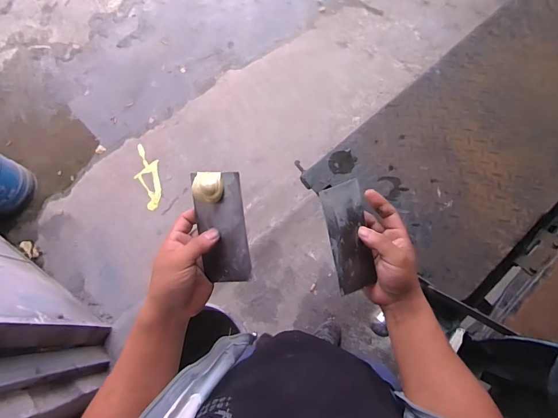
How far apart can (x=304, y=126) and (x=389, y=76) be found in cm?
50.6

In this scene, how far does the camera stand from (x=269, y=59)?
79.63 inches

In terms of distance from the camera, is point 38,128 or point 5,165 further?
point 38,128

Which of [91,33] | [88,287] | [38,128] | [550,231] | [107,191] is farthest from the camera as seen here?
[91,33]

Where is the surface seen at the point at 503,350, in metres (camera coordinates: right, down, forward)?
(0.383, 0.242, 0.601)

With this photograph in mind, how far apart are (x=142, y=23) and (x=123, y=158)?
0.943 m

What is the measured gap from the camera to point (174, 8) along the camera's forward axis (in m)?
2.227

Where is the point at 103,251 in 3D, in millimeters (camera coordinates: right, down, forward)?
(-811, 195, 1627)

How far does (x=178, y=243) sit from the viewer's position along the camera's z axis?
16.59 inches

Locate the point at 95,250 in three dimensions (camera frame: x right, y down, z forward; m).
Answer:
(-0.852, 0.194, 1.634)

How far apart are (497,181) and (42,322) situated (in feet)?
4.237

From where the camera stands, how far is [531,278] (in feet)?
2.660

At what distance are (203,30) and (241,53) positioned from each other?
0.303 meters

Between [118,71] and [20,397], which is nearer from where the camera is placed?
[20,397]

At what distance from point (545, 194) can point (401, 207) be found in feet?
1.182

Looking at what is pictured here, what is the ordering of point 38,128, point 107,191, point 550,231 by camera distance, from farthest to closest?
point 38,128
point 107,191
point 550,231

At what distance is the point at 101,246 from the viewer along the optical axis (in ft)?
5.373

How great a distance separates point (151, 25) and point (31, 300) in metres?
1.774

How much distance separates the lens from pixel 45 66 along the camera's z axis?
6.931 feet

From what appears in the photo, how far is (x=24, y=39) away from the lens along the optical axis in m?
2.212

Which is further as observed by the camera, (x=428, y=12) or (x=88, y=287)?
(x=428, y=12)

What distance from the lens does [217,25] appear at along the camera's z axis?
217.1cm

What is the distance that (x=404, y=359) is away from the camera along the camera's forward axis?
0.450 metres
